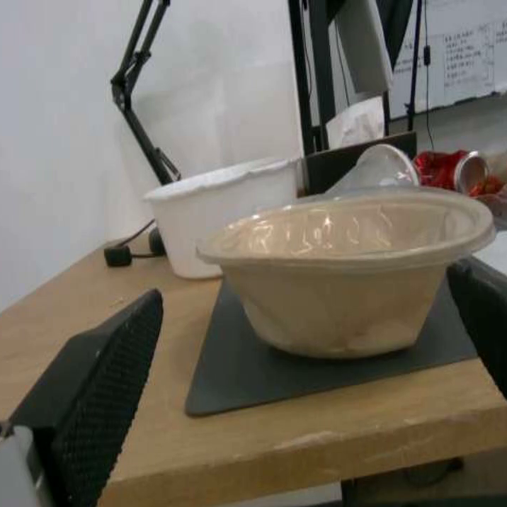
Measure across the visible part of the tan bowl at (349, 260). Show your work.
True size ≈ 12.6 cm
Edges: (339, 196), (364, 356)
Apparent size = √((364 - 339)² + (356 - 196)²) = 162 px
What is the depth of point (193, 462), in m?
0.180
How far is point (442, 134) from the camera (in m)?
2.806
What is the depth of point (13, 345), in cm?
37.8
